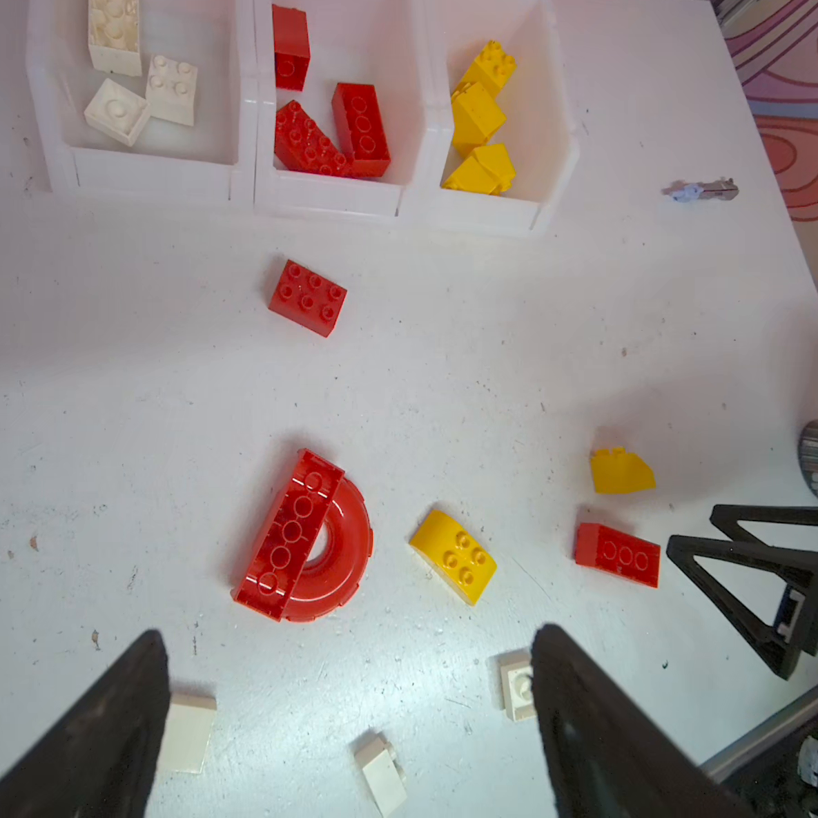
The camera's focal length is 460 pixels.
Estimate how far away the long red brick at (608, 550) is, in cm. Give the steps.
Real size ≈ 7.2 cm
Opposite edges: (575, 540), (659, 566)
Size in pixels = sqrt((659 - 575)^2 + (566 - 540)^2) = 88 px
Distance from the camera = focal length * real size / size in pixels = 460 * 7.2 / 88 = 37.6 cm
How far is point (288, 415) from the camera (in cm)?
32.7
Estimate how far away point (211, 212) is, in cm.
33.8
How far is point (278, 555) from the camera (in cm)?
29.4
